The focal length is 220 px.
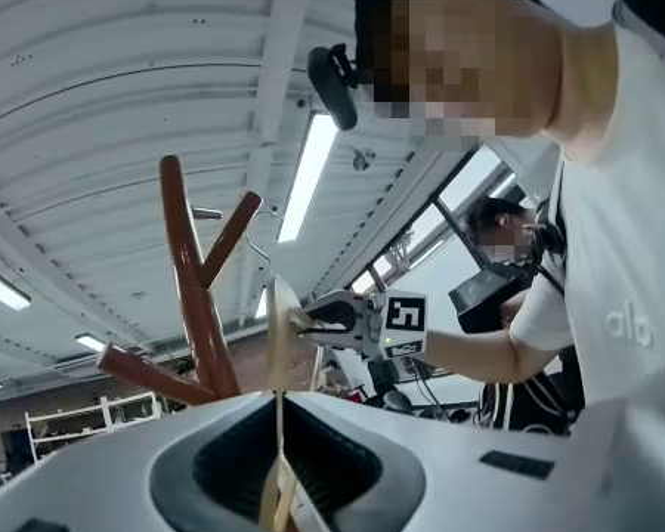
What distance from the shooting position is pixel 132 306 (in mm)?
2497

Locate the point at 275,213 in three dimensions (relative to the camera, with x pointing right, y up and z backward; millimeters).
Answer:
(-654, 632, -2560)

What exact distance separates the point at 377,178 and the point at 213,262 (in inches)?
120.20

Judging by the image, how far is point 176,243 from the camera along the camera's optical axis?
20.0cm

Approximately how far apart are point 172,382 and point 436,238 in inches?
160.86

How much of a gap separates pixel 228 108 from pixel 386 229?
10.118 feet

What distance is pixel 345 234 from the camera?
3850mm

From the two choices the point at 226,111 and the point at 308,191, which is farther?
the point at 308,191

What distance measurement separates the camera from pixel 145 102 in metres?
0.960

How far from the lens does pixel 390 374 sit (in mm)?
4047

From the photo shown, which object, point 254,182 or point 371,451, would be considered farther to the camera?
point 254,182

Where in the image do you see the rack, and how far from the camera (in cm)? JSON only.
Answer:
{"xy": [195, 311], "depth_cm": 17.1}

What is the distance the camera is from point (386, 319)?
31.0 centimetres

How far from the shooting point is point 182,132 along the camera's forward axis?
1.280 meters

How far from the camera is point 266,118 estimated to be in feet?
4.429

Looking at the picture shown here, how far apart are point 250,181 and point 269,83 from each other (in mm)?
888

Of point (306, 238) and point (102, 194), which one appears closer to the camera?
point (102, 194)

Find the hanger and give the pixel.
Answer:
(282, 342)

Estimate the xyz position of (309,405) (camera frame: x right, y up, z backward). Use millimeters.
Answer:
(-8, -61, -86)
